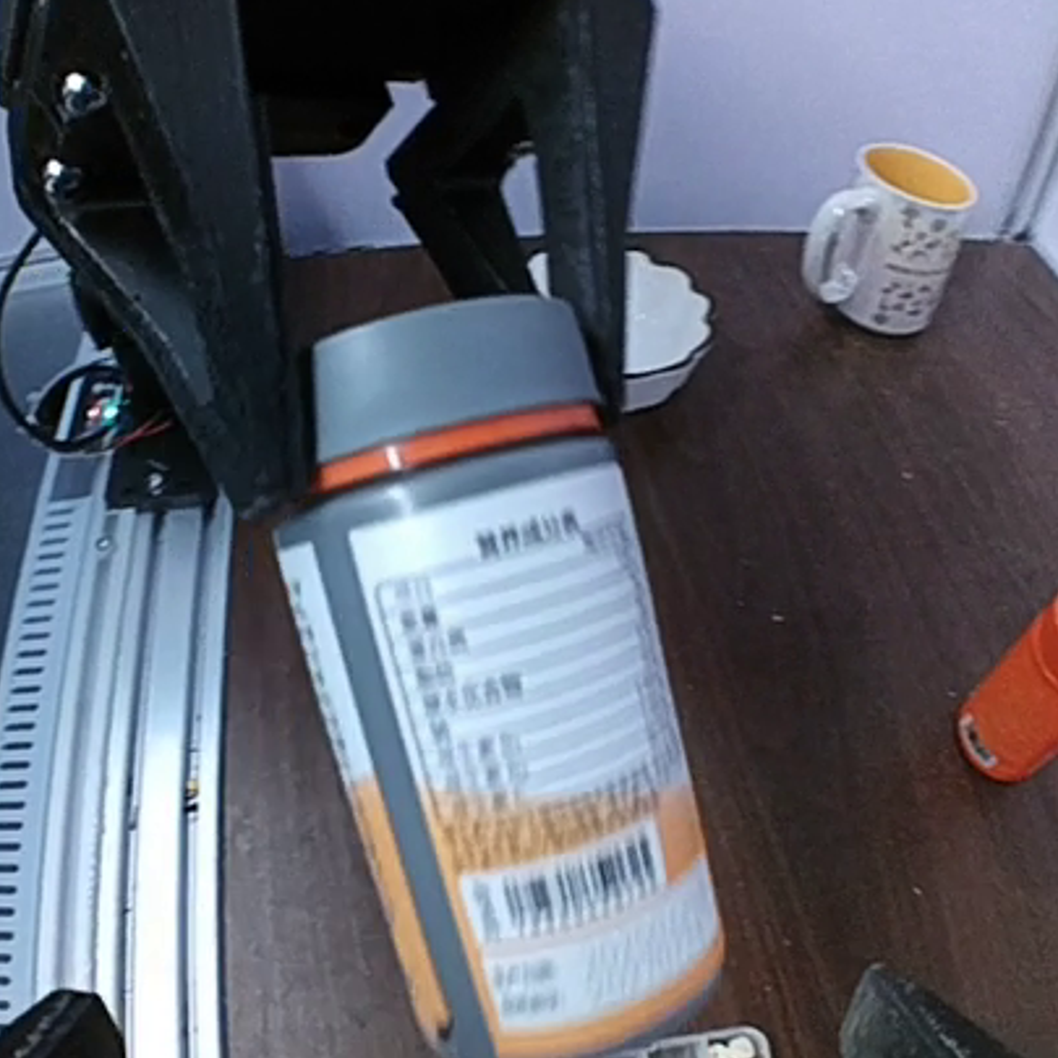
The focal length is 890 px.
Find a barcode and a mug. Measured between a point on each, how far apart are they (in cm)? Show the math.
Barcode: at (552, 897), depth ≈ 10.7 cm
Mug: at (884, 241), depth ≈ 52.7 cm
Offset in the image plane ≈ 38.0 cm
Depth offset = 52.7 - 10.7 = 42.0 cm
Distance = √(offset in the image plane² + depth offset²) = √(38.0² + 42.0²) = 56.6 cm
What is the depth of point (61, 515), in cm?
49.5
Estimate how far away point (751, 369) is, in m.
0.564
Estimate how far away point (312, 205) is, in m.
0.645
